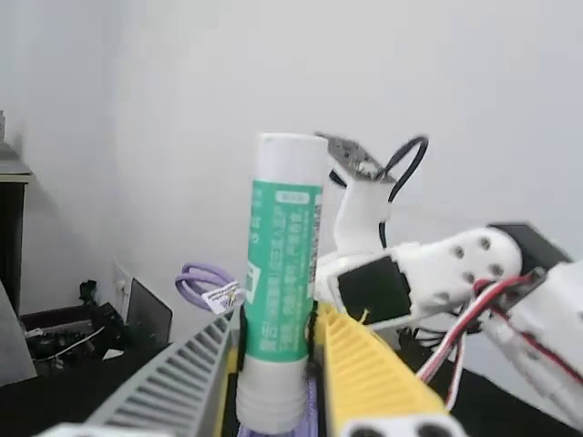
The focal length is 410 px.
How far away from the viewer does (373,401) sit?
0.095 m

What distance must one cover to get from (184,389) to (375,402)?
0.045 metres

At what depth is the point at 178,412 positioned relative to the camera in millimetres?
92

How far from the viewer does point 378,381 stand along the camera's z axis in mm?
102

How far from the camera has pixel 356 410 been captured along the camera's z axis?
0.092 meters

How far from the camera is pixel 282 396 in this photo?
0.453 feet

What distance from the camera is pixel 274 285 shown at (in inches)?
5.39

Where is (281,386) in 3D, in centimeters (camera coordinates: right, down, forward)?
(0.0, 5.7, 13.7)

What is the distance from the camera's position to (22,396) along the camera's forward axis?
42.9cm

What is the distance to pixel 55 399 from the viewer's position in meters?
0.434

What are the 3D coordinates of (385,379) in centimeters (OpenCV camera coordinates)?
(2.6, 4.1, 10.3)

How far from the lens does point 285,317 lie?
0.137 meters

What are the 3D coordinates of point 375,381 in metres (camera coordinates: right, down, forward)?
(0.023, 0.042, 0.103)

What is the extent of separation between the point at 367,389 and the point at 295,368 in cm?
4.4
